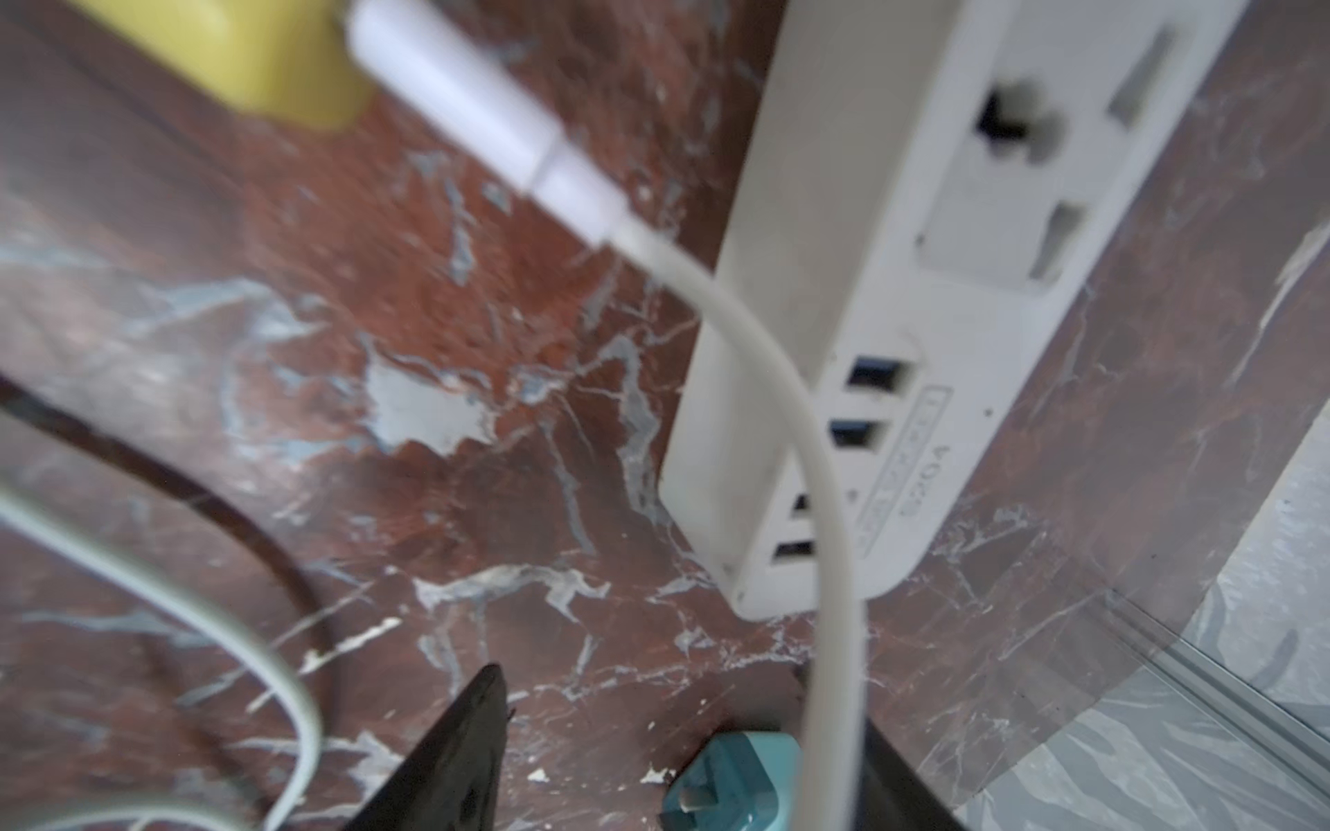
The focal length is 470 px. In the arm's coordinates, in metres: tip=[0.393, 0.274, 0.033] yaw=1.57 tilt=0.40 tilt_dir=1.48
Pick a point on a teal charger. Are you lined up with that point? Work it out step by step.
Teal charger: at (735, 788)
Spot straight below the gripper: (614, 591)
Gap right in the image ≈ 0.035 m
Gap up in the image ≈ -0.088 m
Image right, in the arm's axes = (cos(yaw), sin(yaw)) = (cos(1.57), sin(1.57)) = (0.001, 1.000)
Image up, in the arm's axes = (-sin(yaw), cos(yaw)) = (-1.000, 0.001)
Move = gap right × image right + gap up × image up = 0.035 × (0.001, 1.000) + (-0.088) × (-1.000, 0.001) = (0.088, 0.035) m
Goal = tip + move = (0.393, 0.274) + (0.088, 0.035) = (0.481, 0.309) m
Length of the move = √(0.088² + 0.035²) = 0.095 m
Lined up (within 0.02 m)? 0.095 ≥ 0.02, so no
